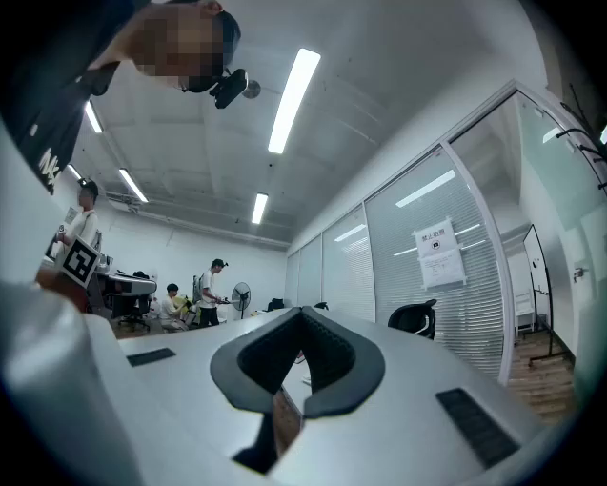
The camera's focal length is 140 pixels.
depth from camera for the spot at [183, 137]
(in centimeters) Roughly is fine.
199 cm or so.
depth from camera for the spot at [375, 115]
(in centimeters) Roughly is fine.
147 cm or so.
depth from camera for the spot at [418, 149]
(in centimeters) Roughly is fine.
101 cm or so.
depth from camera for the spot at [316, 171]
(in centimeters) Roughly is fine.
278 cm or so.
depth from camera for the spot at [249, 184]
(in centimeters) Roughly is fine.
332 cm or so.
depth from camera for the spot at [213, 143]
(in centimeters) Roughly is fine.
222 cm or so.
